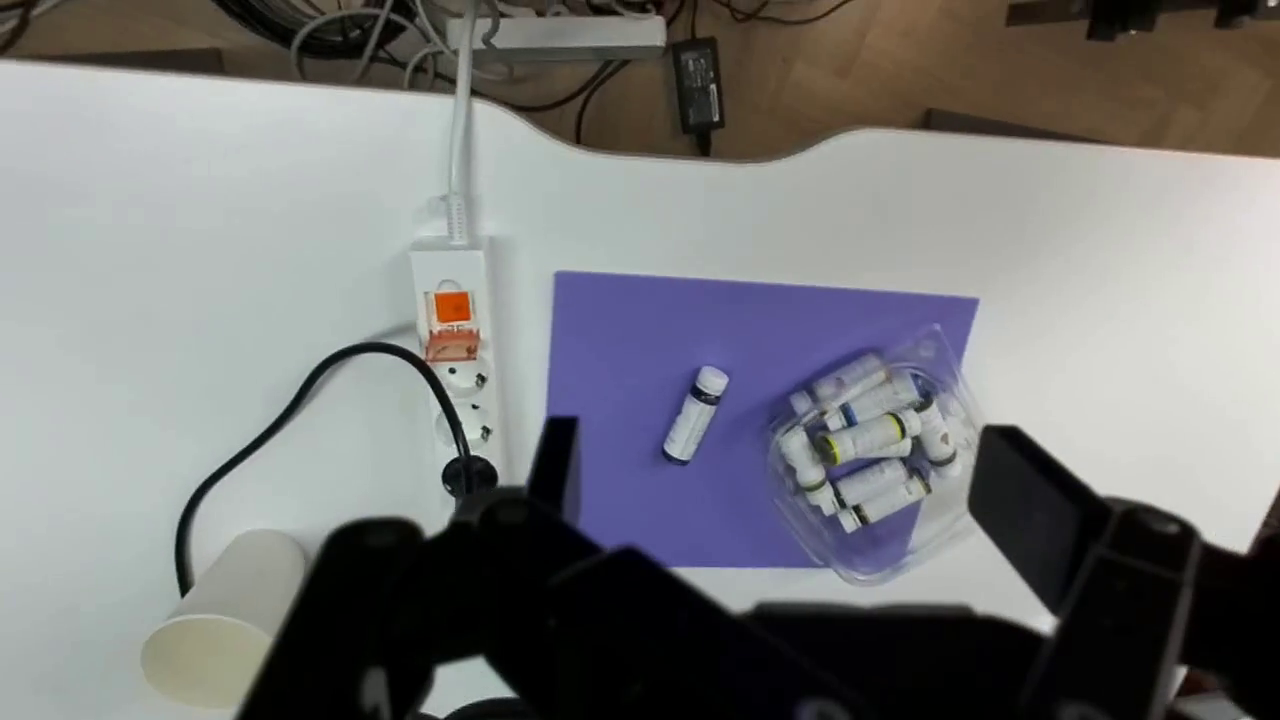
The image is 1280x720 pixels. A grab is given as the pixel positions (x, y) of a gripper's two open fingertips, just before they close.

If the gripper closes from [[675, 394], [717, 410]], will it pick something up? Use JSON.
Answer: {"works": true}

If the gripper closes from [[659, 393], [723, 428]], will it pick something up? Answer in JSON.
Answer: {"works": true}

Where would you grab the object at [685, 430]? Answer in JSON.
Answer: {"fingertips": [[667, 403], [716, 419]]}

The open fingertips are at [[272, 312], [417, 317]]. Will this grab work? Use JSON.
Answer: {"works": false, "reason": "misses"}

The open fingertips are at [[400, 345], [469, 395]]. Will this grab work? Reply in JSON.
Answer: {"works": false, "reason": "finger_hits_object"}

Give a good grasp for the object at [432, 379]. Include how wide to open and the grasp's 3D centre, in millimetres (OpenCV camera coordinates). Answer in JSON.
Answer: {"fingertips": [[330, 379], [475, 394]], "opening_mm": 90, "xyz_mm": [-153, 16, 471]}

